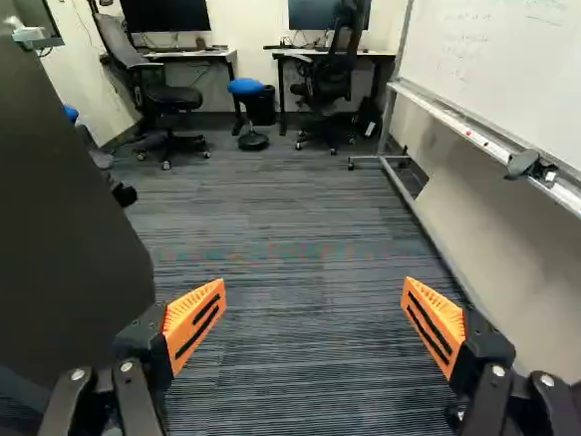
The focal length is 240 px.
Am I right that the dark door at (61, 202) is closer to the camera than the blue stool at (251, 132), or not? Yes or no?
yes

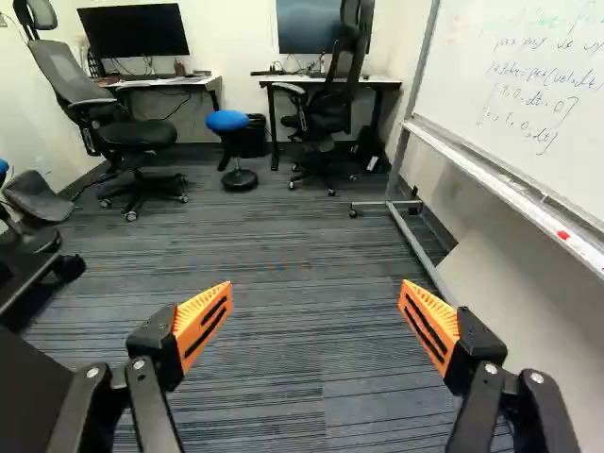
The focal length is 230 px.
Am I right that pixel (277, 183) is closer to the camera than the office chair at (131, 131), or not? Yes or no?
no

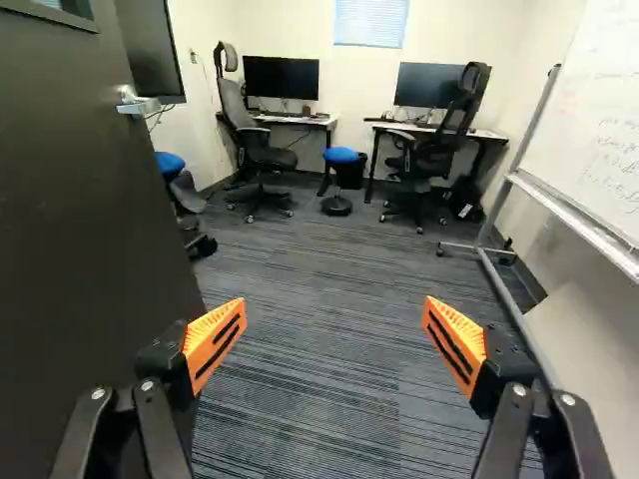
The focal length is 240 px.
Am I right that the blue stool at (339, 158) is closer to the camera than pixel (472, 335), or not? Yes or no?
no

